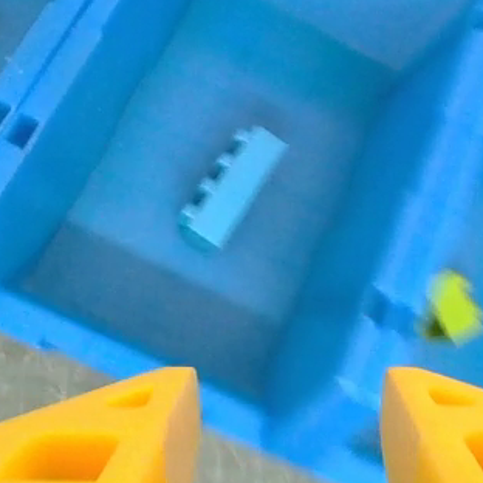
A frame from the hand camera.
> State which way the lime green lego near column 454, row 307 must move sideways for it to be horizontally centred in the photo.
left
> Looking at the picture, would you say the lime green lego near column 454, row 307 is left or right of the light blue lego near column 232, row 186?
right
> Can you confirm whether the light blue lego near column 232, row 186 is narrower than 1 cm?
no
> is the lime green lego near column 454, row 307 down or up from the light blue lego near column 232, row 186 in the photo? one word answer
down
